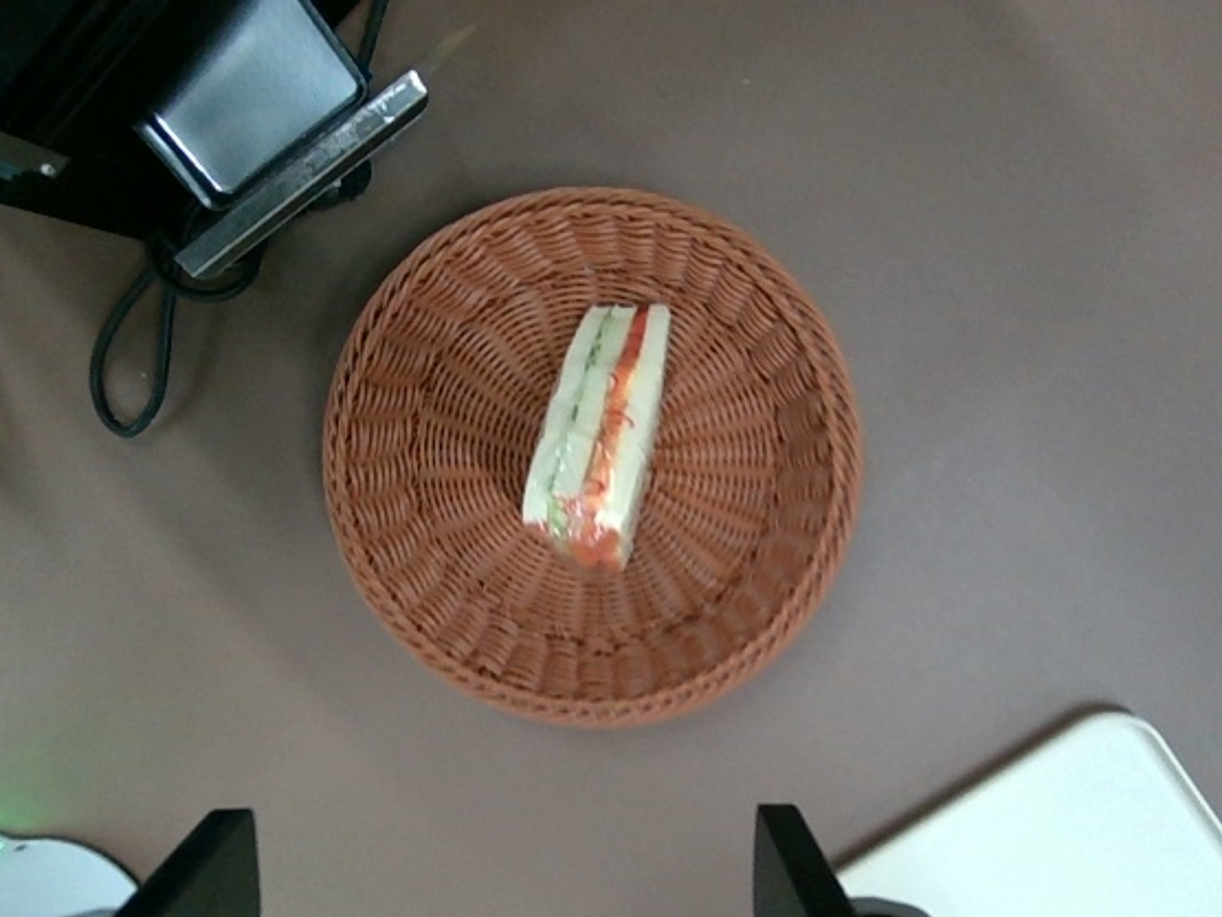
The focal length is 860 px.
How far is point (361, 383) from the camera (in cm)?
46.7
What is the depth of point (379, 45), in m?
0.482
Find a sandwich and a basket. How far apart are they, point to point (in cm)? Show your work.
Sandwich: pixel (601, 432), depth ≈ 41.4 cm
Basket: pixel (438, 553), depth ≈ 51.9 cm
Gap across the image ≈ 11.8 cm
Depth gap = 51.9 − 41.4 = 10.5 cm
Distance = √(gap across the image² + depth gap²) = √(11.8² + 10.5²) = 15.8 cm
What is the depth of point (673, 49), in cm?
47.2
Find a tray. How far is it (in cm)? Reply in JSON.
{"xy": [1095, 836], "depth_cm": 54.0}
